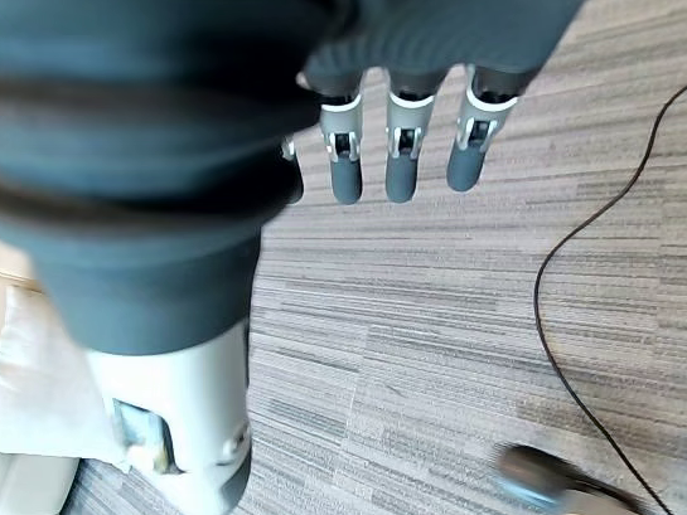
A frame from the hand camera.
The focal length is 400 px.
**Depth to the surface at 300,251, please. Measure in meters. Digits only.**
0.944

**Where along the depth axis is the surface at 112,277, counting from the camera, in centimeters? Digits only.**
5.0

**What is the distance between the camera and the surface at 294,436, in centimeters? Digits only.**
77.5

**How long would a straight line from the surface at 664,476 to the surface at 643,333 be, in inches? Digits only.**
6.9

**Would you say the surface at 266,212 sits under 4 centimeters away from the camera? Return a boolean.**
False

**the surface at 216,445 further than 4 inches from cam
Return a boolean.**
False

